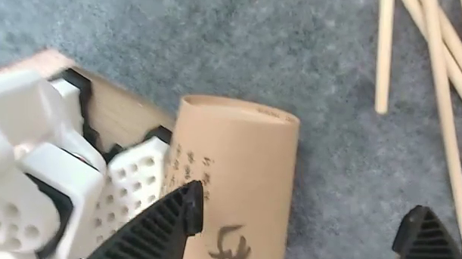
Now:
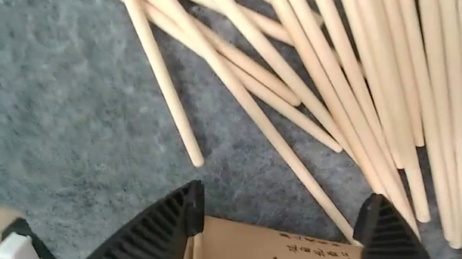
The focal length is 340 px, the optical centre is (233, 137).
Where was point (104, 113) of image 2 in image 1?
[295, 43]
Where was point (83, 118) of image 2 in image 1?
[274, 43]
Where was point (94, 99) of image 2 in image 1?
[293, 26]
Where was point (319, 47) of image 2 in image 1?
out of view
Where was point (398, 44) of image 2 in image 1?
out of view
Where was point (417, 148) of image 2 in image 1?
out of view
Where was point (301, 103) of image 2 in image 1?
out of view
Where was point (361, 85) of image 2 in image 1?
out of view
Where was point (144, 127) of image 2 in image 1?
[325, 65]
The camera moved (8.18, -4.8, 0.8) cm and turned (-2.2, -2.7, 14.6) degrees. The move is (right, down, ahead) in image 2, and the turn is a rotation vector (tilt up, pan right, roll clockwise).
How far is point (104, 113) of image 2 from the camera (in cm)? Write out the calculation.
Match in image 1: (295, 43)
Lens distortion: small
With the camera's turn undone = (295, 43) rotated by (2.2, 2.7, -14.6) degrees = (284, 13)
Shift in x = 284 - 104 = 180 px
Pixels from centre = 284 - 233 = 51 px
Depth = (focal length * move right - pixels from centre * move ahead) / shift = (340 * 8.18 - 51 * 0.8) / 180 = (2781.2 - 40.8) / 180 = 2740.4 / 180 = 15.2 cm
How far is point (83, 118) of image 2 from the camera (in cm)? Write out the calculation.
Match in image 1: (274, 43)
Lens distortion: small
With the camera's turn undone = (274, 43) rotated by (2.2, 2.7, -14.6) degrees = (264, 19)
Shift in x = 264 - 83 = 181 px
Pixels from centre = 264 - 233 = 31 px
Depth = (focal length * move right - pixels from centre * move ahead) / shift = (340 * 8.18 - 31 * 0.8) / 181 = (2781.2 - 24.8) / 181 = 2756.4 / 181 = 15.2 cm
